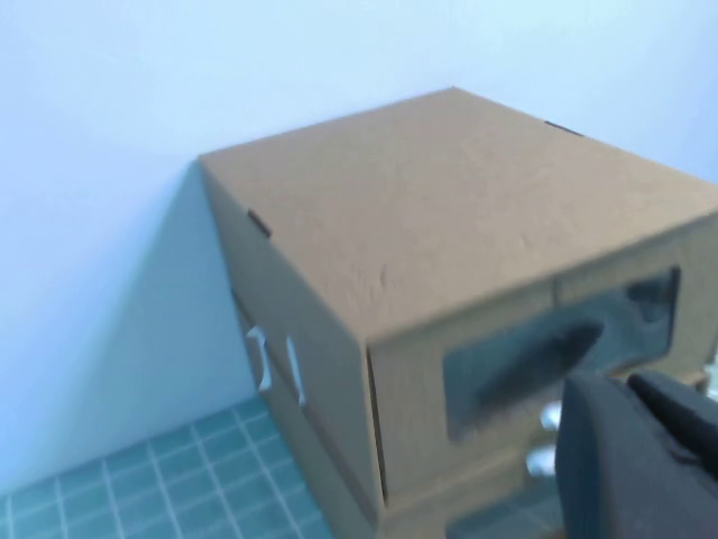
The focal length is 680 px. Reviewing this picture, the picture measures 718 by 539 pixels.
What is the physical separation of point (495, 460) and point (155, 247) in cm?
38.4

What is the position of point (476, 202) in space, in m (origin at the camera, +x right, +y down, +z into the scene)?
(0.088, -0.053, 0.491)

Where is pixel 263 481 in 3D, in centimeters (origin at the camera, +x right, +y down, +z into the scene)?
(-9.0, 20.3, 67.9)

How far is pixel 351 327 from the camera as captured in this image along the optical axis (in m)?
0.381

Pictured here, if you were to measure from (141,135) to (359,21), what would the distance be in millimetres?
229

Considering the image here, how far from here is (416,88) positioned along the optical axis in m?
0.709

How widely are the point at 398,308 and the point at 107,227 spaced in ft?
1.184

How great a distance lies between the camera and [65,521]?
66.9 cm

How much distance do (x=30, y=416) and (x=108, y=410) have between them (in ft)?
0.240

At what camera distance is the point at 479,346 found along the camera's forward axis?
1.361 feet

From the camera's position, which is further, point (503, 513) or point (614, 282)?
point (503, 513)

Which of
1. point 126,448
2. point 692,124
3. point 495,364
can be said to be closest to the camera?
point 495,364

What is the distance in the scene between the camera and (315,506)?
25.25 inches

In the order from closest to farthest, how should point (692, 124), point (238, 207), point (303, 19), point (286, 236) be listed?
point (286, 236), point (238, 207), point (303, 19), point (692, 124)

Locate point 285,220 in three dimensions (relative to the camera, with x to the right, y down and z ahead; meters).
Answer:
(-0.051, -0.041, 0.506)

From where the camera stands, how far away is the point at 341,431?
18.26 inches

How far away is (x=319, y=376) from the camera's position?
0.476 metres

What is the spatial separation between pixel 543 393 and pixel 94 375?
18.05 inches

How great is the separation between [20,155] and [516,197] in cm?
40.8

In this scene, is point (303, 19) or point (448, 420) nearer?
point (448, 420)

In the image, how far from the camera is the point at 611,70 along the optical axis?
810mm

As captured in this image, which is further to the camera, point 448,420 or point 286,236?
point 286,236

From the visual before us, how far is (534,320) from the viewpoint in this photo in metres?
0.427
